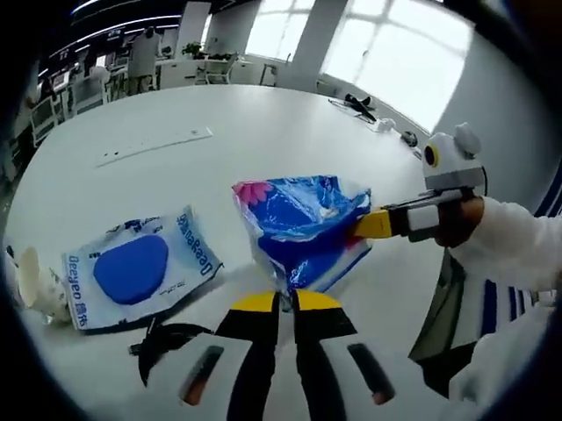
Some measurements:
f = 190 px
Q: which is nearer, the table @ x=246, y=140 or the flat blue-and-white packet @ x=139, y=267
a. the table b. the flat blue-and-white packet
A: b. the flat blue-and-white packet
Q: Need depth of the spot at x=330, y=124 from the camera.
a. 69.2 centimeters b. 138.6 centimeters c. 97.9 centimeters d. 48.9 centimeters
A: a. 69.2 centimeters
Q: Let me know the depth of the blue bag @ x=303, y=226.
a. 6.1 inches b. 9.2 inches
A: a. 6.1 inches
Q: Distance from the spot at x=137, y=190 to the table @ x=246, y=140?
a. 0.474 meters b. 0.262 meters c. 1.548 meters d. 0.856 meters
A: b. 0.262 meters
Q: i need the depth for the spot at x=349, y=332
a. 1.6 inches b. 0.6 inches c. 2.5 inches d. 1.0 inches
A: c. 2.5 inches
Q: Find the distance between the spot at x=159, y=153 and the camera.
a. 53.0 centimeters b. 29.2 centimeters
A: b. 29.2 centimeters
